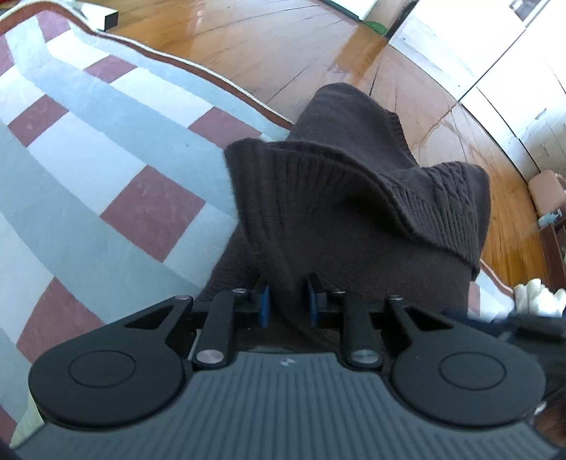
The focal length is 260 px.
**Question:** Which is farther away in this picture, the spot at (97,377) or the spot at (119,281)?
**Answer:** The spot at (119,281).

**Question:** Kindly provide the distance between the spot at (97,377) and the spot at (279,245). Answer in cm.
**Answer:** 11.2 cm.

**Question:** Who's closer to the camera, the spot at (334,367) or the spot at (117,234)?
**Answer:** The spot at (334,367).

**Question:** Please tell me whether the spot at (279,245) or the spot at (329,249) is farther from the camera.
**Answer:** The spot at (329,249).

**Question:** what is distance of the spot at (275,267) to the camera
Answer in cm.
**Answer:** 13.6 cm.

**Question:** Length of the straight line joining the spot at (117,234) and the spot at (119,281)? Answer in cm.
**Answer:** 3.6 cm.

